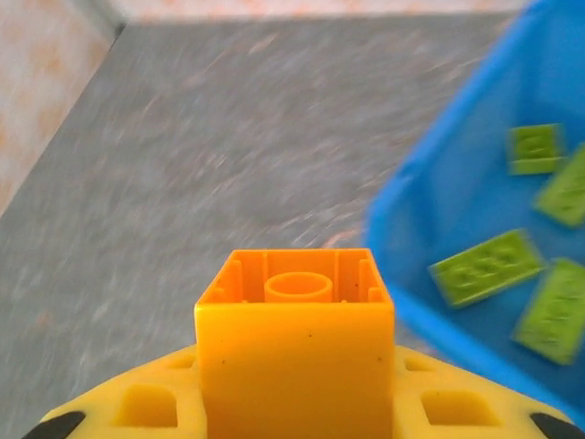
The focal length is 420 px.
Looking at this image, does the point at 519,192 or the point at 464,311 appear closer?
the point at 464,311

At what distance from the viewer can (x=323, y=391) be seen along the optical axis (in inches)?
2.68

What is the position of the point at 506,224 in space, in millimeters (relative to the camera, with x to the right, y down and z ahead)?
(162, 4, 308)

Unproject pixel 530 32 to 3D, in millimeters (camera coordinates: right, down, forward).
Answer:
(152, -120, 256)

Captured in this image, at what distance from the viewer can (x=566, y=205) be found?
288mm

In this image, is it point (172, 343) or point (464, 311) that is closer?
point (464, 311)

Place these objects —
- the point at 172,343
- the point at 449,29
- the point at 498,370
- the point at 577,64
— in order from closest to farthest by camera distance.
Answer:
1. the point at 498,370
2. the point at 577,64
3. the point at 172,343
4. the point at 449,29

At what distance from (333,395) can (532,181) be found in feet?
1.021

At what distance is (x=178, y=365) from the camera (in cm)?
8.2

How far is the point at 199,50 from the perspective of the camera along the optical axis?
553mm

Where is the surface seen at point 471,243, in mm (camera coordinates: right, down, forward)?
(136, 19, 311)

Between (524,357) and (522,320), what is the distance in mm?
24

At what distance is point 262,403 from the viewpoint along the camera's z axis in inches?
2.72

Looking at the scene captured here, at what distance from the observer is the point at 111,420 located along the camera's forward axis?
62mm

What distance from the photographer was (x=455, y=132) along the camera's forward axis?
24.8cm

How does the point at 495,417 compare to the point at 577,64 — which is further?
the point at 577,64

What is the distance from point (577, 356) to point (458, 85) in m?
0.247

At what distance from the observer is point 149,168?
0.485 metres

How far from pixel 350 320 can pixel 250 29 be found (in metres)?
0.539

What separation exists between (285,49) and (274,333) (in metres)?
0.477

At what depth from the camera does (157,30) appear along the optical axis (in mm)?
612

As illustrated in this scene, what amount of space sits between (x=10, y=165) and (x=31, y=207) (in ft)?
0.455

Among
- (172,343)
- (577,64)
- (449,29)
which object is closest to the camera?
(577,64)
